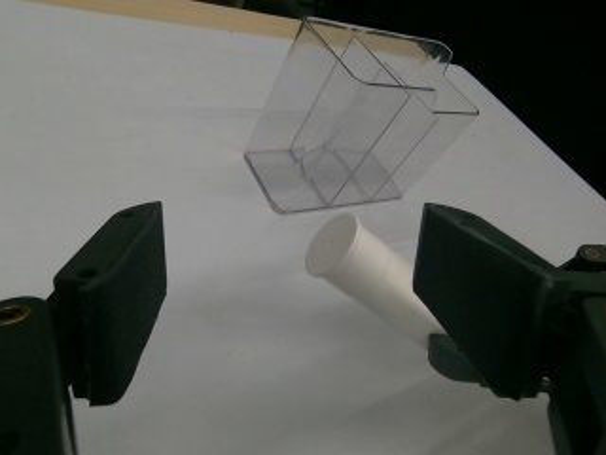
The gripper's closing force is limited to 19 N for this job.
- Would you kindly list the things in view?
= Clear divided holder, white cylinder, dark gripper fingers, pale table
- What's the depth to the spot at [343, 80]? (Unit: meters) Round it. Leave out the unit.
= 0.20
- Which is closest to the camera between the spot at [203, 332] and the white tube at [366, 275]?
= white tube at [366, 275]
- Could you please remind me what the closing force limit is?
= 19 N
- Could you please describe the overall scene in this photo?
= Two dark gripper fingers reach in from the left and right over a pale table surface. Between and beyond them are a white cylindrical object lying down and a clear plastic holder with dividers. The background in the upper right is very dark.
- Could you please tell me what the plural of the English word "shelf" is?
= Shelves
- Distance between the white tube at [366, 275] and the spot at [27, 355] please
(Unit: meters) Round it. Leave out the unit.
= 0.11
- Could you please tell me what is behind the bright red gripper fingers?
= The gripper fingers are actually dark, nearly black, rather than bright red, and a white cylinder and a clear holder are beyond them.
